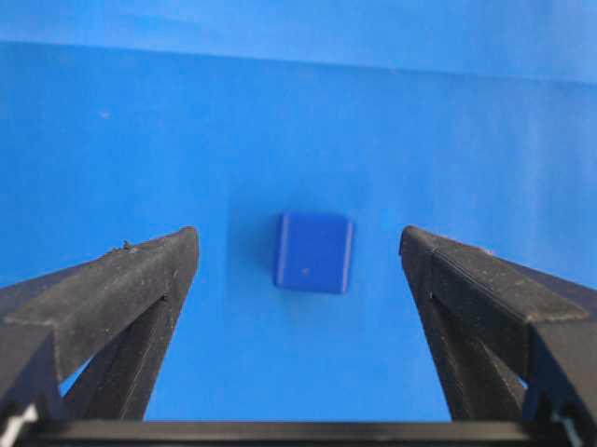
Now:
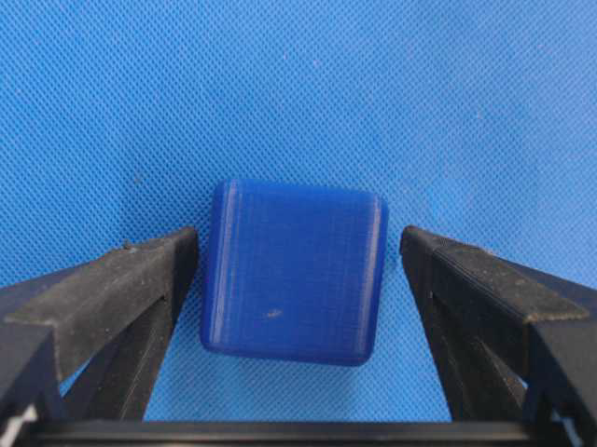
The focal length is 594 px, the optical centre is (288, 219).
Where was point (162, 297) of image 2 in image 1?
on the gripper
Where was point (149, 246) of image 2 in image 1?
on the gripper
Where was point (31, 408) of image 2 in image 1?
on the gripper
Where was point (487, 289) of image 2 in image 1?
on the gripper
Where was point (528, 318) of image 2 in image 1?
on the gripper
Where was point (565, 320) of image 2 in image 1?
on the gripper
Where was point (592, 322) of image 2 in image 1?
on the gripper
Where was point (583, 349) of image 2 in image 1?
on the gripper
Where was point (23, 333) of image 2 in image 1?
on the gripper
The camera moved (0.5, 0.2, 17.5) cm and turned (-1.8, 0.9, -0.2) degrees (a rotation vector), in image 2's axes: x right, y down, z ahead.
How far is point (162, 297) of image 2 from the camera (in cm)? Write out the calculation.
In image 1: it moves with the camera, so can't triangulate
Depth by eye ~ 14.1 cm
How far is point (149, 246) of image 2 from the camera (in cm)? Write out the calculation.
In image 1: it moves with the camera, so can't triangulate
Depth by eye ~ 14.1 cm
